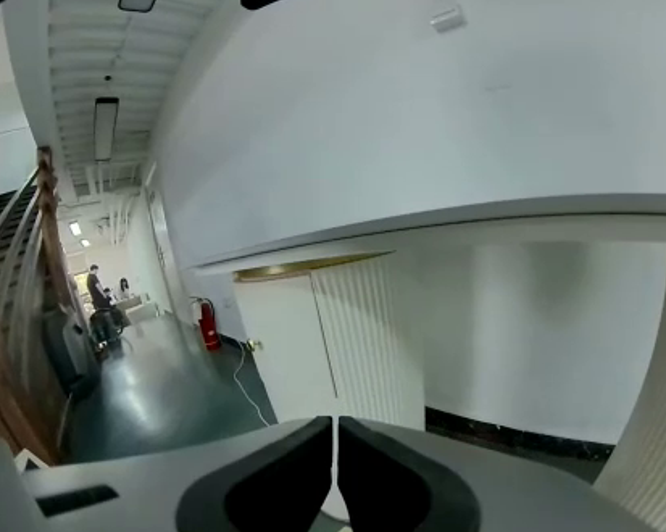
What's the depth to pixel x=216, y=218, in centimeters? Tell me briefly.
Pixel x=216, y=218 lies at roughly 157.9 centimeters from the camera.

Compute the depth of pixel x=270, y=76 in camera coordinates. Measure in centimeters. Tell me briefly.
The estimated depth of pixel x=270, y=76 from the camera is 100.5 centimeters.

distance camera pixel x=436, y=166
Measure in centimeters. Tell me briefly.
Pixel x=436, y=166 appears at a camera distance of 65.7 centimeters.

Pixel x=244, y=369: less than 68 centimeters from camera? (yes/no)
No.

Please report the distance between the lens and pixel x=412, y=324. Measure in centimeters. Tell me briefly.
Pixel x=412, y=324 is at a depth of 46.7 centimeters.

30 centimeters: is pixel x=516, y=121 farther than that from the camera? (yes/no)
Yes.

